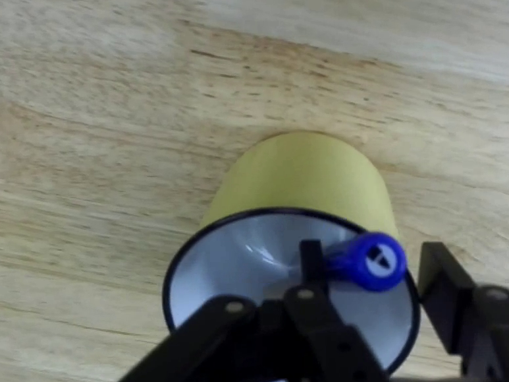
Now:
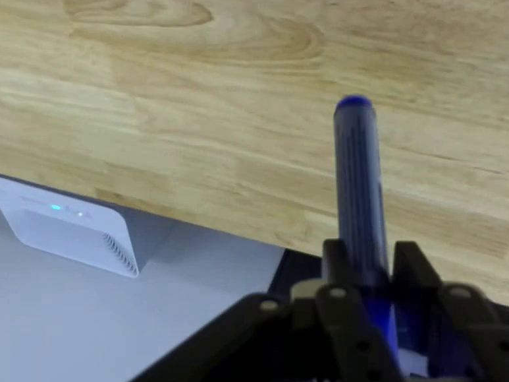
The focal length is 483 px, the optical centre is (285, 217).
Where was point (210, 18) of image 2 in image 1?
out of view
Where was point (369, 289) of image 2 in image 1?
on the gripper
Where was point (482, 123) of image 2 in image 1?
[149, 291]
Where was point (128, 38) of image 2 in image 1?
out of view
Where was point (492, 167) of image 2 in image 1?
hidden
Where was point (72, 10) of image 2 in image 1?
out of view
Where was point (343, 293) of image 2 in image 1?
on the gripper
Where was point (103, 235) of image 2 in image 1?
out of view
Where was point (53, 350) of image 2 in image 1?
out of view
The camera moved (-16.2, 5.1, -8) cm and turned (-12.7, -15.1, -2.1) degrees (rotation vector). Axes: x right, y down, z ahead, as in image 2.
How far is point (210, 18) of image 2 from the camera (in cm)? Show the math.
In image 1: out of view, so can't triangulate
Depth by eye: about 39.8 cm
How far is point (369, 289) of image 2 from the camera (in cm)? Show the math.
In image 1: it moves with the camera, so can't triangulate
Depth by eye: about 15.5 cm
